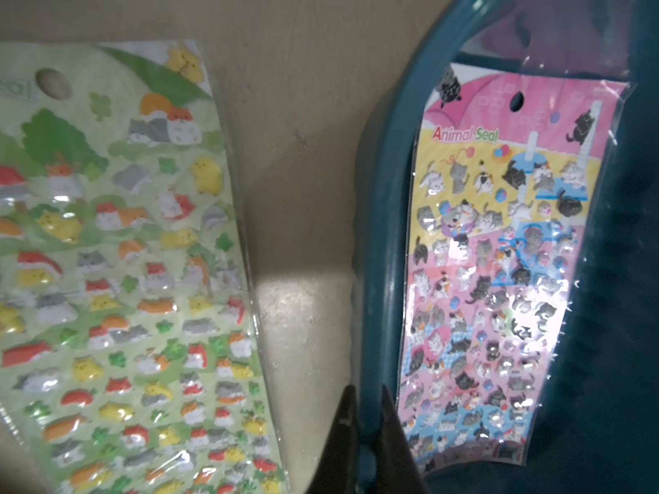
Quick one: lateral offset from the jaws to the green hamster sheet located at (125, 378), in mm? No need to be exact. Leave out the unit. Positive means right.
-104
How far in front of the tool tip does the green hamster sheet sit along the approach axis, ignoring sideways offset, in mm? No need to be exact. Leave out the unit.
19
